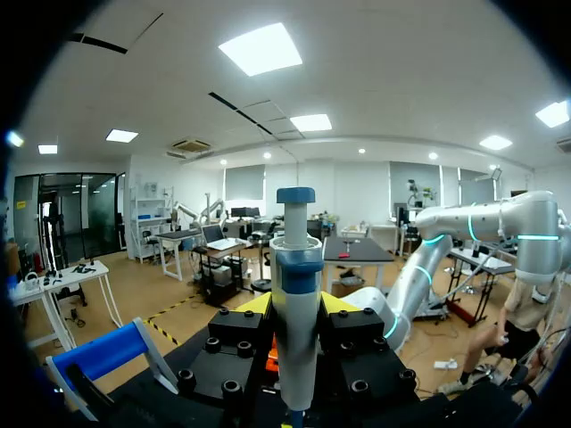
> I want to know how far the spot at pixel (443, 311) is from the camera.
~150.0 cm
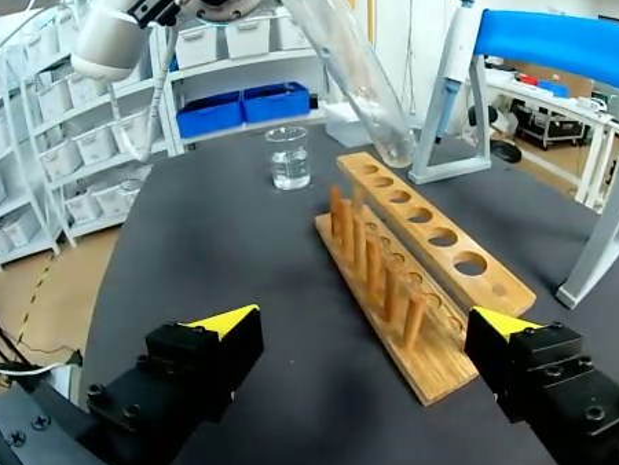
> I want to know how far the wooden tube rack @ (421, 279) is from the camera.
~24.6 cm
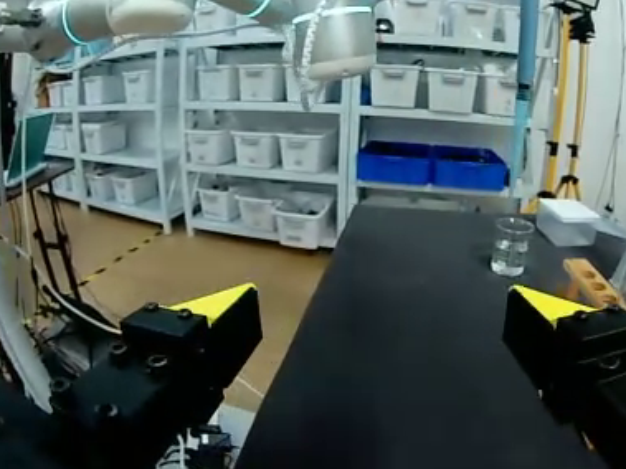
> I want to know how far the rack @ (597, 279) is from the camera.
~30.5 cm
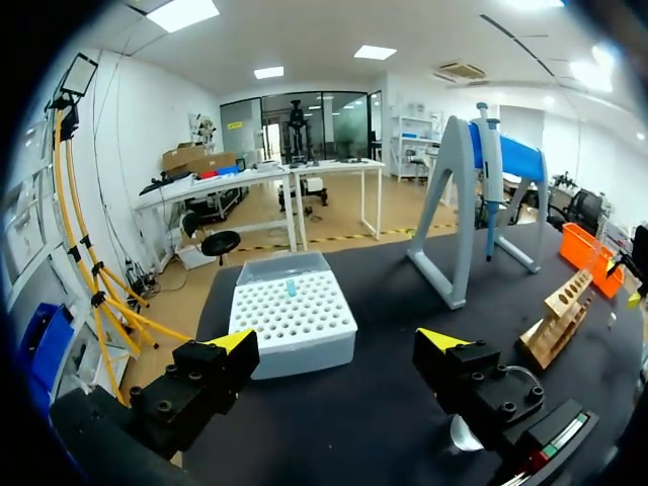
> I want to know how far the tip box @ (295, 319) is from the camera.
~20.8 cm
